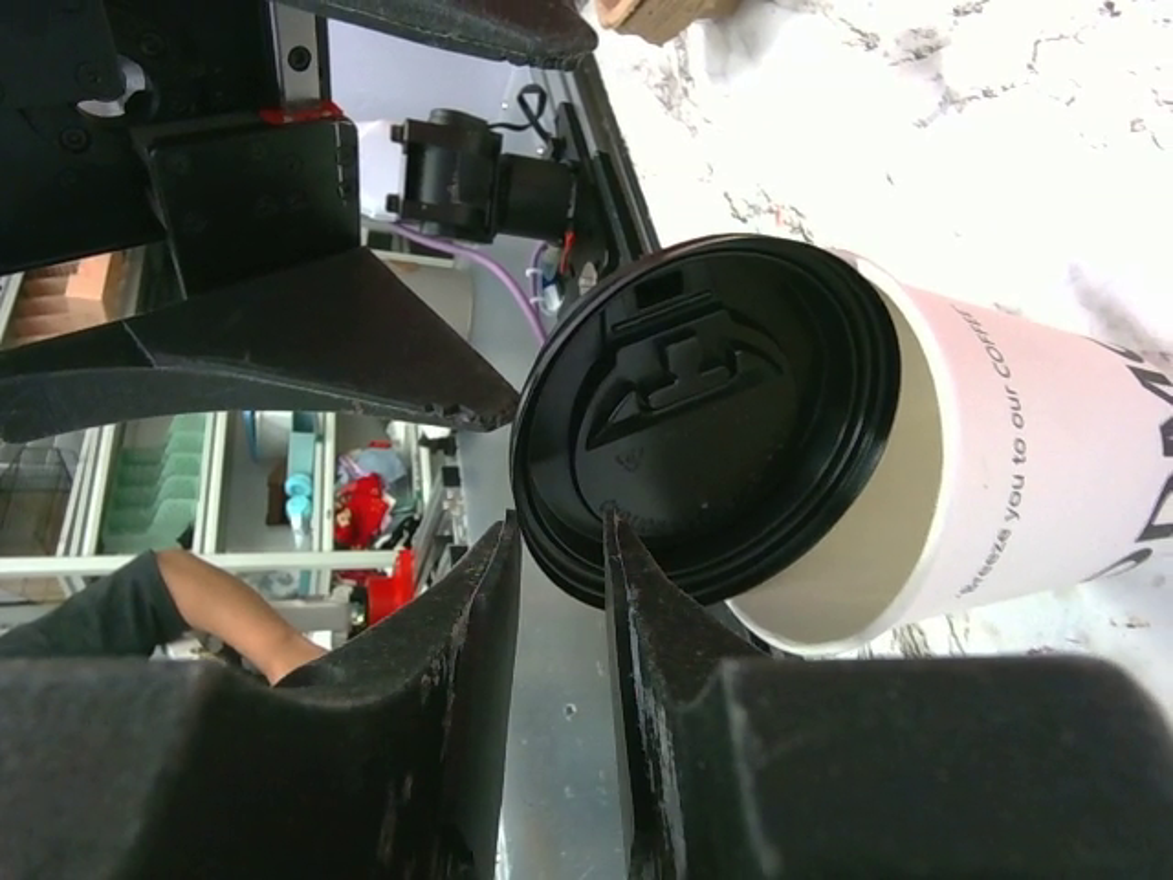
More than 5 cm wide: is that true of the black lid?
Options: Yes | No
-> Yes
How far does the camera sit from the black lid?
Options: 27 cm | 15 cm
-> 15 cm
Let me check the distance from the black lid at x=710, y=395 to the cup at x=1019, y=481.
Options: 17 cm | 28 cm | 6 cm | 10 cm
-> 6 cm
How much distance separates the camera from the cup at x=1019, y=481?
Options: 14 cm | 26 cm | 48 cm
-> 14 cm
